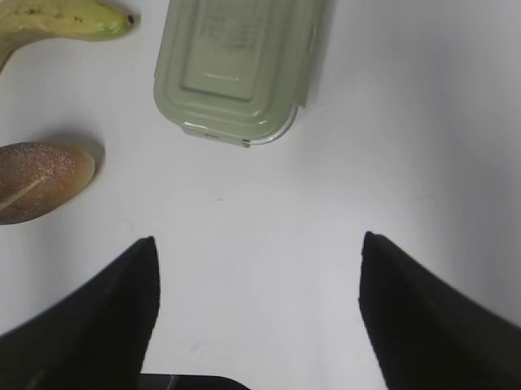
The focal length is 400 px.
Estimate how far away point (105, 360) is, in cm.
8.2
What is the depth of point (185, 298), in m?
0.330
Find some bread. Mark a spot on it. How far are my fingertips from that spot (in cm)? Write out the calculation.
Where the fingertips would meet: pixel (258, 263), depth ≈ 12.1 cm
Bread: pixel (42, 175), depth ≈ 31.2 cm
Forward = object depth - fingertip depth = 31.2 - 12.1 = 19.1 cm
Right of the fingertips ≈ -16.9 cm
Down from the fingertips ≈ -2.9 cm
Distance = √(forward² + right² + down²) = √(19.1² + (-16.9)² + (-2.9)²) = 25.7 cm
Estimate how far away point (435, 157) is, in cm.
27.6
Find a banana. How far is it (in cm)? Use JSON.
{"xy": [28, 20], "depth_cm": 33.3}
